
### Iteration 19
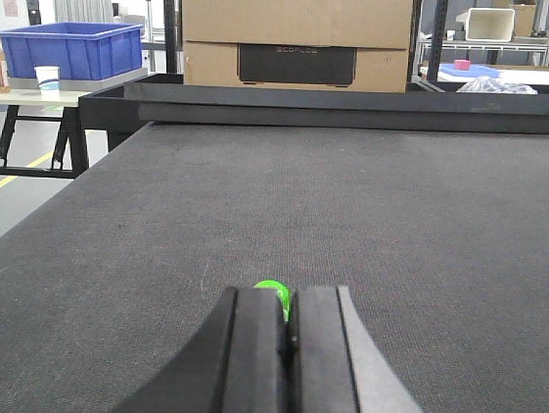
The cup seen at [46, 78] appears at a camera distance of 53.5 inches.
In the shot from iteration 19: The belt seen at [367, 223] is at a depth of 21.8 inches.
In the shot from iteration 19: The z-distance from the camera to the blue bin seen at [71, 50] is 55.6 inches.

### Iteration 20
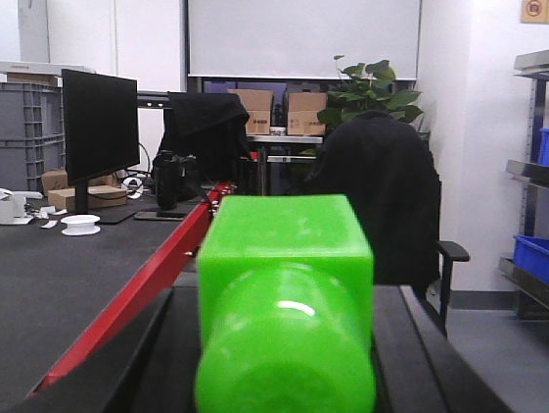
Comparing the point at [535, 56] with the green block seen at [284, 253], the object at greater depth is the point at [535, 56].
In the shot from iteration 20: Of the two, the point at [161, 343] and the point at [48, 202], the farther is the point at [48, 202].

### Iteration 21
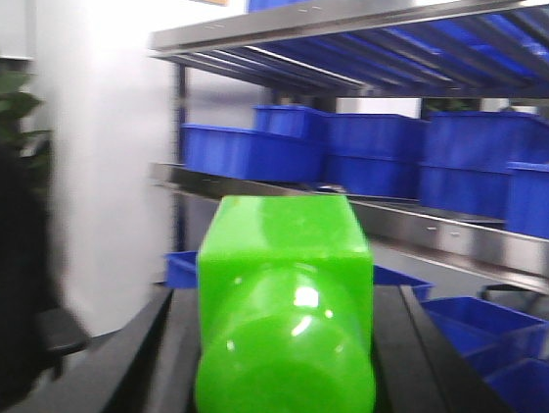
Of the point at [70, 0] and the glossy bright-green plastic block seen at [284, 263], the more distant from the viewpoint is the point at [70, 0].
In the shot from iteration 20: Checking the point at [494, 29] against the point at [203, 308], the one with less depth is the point at [203, 308].
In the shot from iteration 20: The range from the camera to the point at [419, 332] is 3.7 inches.
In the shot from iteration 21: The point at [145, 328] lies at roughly 4.0 inches from the camera.
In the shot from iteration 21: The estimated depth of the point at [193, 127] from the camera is 75.9 inches.
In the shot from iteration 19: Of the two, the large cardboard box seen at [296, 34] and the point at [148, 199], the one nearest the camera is the point at [148, 199].
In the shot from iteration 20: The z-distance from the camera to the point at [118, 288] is 40.4 inches.
